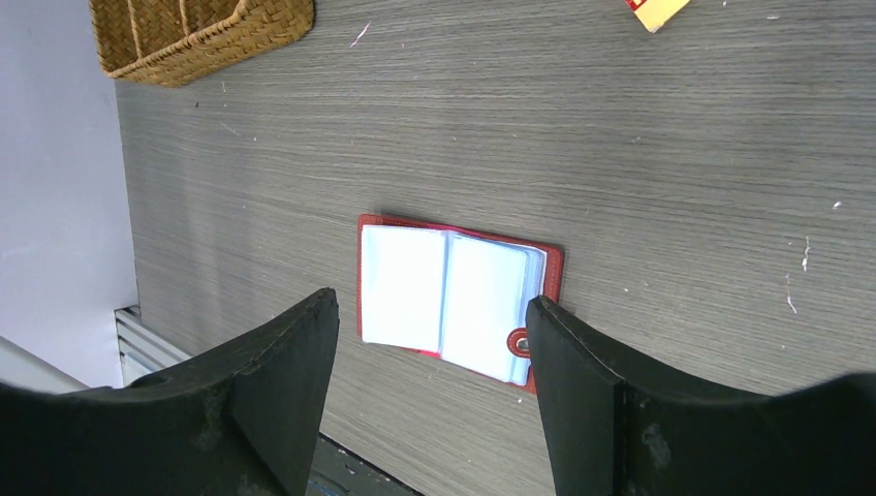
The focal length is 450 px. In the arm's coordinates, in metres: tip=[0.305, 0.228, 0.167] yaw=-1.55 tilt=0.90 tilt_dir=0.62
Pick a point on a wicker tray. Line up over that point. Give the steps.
Wicker tray: pixel (144, 36)
Where the gripper would land: (579, 242)
Gap right in the image ≈ -0.393 m
Gap up in the image ≈ 0.164 m
Image right, in the arm's axes = (cos(yaw), sin(yaw)) = (cos(-1.55), sin(-1.55)) = (0.021, -1.000)
Image up, in the arm's axes = (-sin(yaw), cos(yaw)) = (1.000, 0.021)
Move = gap right · image right + gap up · image up = -0.393 · (0.021, -1.000) + 0.164 · (1.000, 0.021) = (0.156, 0.396) m
Goal = tip + move = (0.305, 0.228) + (0.156, 0.396) = (0.461, 0.624) m
Length of the move = √(0.156² + 0.396²) = 0.426 m
Already lined up (within 0.02 m)? 0.426 ≥ 0.02, so no
